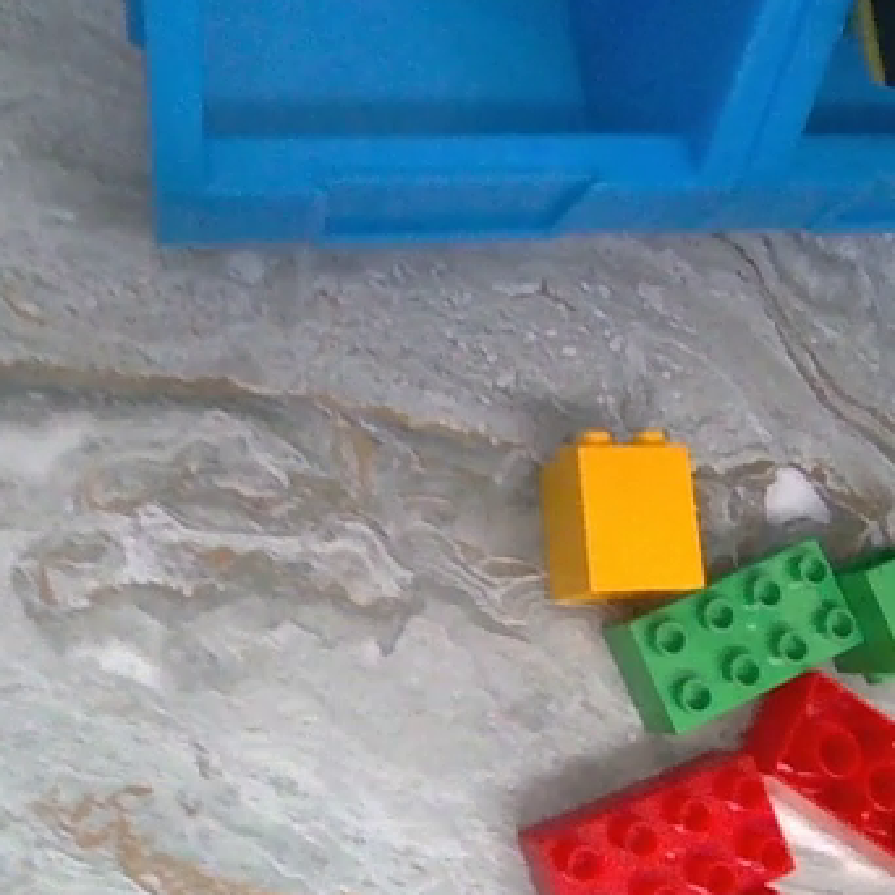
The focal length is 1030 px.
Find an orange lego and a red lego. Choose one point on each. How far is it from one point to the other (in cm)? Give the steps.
Orange lego: pixel (618, 508), depth ~ 26.8 cm
Red lego: pixel (655, 854), depth ~ 25.7 cm
Gap in the image plane ~ 8.6 cm
Depth gap = 26.8 - 25.7 = 1.1 cm
Total distance = sqrt(gap in the image plane**2 + depth gap**2) = sqrt(8.6**2 + 1.1**2) = 8.7 cm
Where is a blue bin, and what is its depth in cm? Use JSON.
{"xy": [433, 11], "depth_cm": 32.8}
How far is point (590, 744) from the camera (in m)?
0.282
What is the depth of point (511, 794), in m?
0.275
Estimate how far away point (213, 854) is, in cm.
25.7
